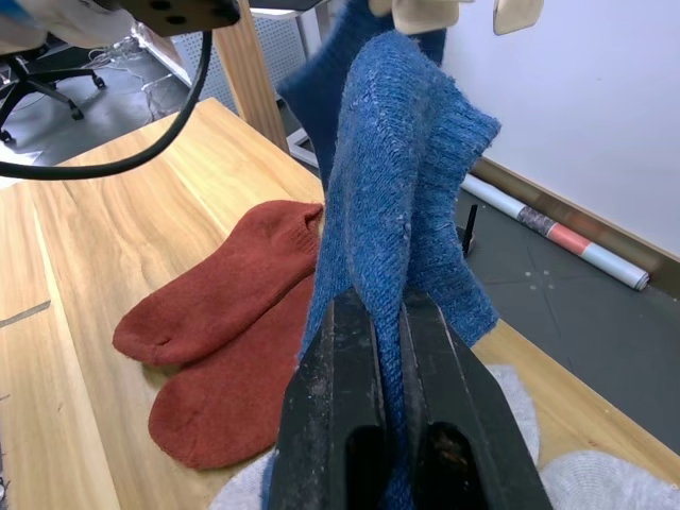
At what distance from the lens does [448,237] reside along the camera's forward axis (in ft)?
0.37

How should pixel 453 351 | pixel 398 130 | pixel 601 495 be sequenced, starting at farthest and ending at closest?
1. pixel 601 495
2. pixel 398 130
3. pixel 453 351

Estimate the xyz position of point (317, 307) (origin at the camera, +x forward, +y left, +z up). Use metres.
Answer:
(0.112, 0.006, -0.015)

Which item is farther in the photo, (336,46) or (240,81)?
(240,81)

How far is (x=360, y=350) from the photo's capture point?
69mm

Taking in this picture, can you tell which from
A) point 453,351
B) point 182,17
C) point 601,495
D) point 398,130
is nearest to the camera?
point 453,351

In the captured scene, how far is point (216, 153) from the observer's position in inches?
18.12

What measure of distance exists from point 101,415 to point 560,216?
3.711 ft

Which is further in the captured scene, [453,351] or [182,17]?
[182,17]

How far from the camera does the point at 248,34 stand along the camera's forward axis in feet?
1.52

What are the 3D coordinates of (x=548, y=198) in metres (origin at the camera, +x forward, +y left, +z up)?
(1.106, -0.559, 0.145)

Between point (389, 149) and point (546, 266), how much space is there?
43.02 inches

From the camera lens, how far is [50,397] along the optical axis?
0.28m

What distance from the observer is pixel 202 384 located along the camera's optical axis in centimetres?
25.6

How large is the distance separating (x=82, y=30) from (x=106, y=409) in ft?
0.74

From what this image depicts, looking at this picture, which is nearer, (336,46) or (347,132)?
(347,132)

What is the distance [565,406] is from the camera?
22.7 centimetres

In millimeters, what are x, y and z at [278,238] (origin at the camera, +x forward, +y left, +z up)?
(353, 52, 12)

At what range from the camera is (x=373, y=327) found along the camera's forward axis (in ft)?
0.25

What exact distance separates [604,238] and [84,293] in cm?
110.2

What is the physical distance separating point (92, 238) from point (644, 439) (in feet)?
1.45

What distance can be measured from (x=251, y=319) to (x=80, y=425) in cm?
12.4

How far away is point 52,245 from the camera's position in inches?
15.31
